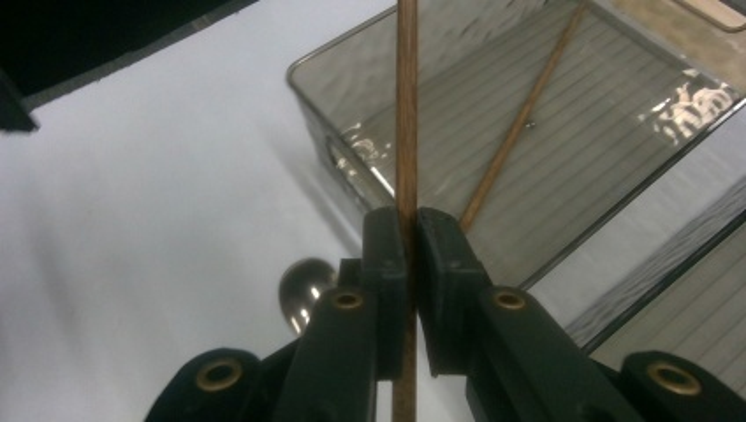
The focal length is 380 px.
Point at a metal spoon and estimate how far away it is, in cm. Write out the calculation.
Location: (308, 276)
Opposite edges: (285, 315), (321, 261)
Apparent span = √((321 − 285)² + (315 − 261)²) = 65 px
Actual span ≈ 3.8 cm
Depth = focal length × actual span / apparent span = 380 × 3.8 / 65 = 22.2 cm
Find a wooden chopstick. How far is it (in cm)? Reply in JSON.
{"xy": [519, 123], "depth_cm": 25.4}
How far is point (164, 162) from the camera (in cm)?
26.9
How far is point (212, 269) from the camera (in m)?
0.236
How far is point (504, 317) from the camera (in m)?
0.062
